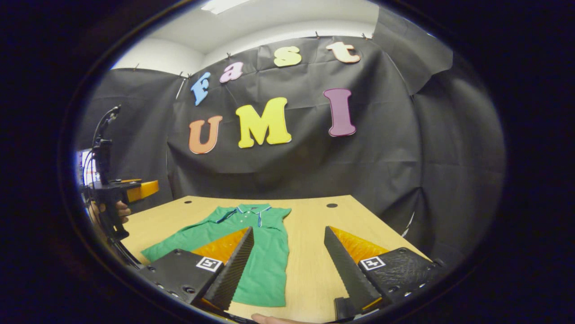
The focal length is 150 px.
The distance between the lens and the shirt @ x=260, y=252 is 0.33 meters.
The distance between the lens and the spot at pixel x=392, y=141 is 0.61 meters.
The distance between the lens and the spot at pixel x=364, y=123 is 0.67 meters.
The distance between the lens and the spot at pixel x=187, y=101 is 0.95 meters.
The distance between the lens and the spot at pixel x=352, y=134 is 0.70 meters.
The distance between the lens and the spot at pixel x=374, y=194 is 0.67 meters.
